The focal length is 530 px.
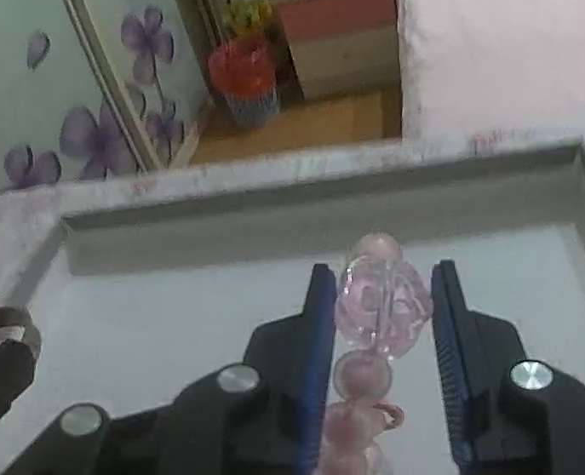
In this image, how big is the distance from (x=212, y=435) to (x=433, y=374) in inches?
6.28

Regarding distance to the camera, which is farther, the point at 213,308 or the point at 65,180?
the point at 65,180

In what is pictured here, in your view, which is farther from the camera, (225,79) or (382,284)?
(225,79)

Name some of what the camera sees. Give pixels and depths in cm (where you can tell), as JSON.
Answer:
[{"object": "pink bead bracelet", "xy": [382, 302]}, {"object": "tray", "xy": [303, 194], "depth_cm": 28.8}]

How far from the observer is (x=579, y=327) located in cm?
19.8

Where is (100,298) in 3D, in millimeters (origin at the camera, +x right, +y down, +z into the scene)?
(-121, 41, 313)

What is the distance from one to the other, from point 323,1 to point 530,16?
0.88m

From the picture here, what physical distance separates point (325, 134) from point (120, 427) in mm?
1817

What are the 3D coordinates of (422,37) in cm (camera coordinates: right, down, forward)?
(31.6, -49.4, 119.6)

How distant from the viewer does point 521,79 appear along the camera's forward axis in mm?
933

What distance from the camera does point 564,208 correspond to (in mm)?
243

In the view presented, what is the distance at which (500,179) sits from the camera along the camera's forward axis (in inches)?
10.09

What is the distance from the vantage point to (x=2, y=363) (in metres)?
0.16

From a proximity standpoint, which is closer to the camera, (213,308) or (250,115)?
(213,308)

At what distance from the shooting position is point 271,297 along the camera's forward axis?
27.2 centimetres

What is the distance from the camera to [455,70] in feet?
3.40

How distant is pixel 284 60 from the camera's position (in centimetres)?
206.5

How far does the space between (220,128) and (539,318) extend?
79.53 inches
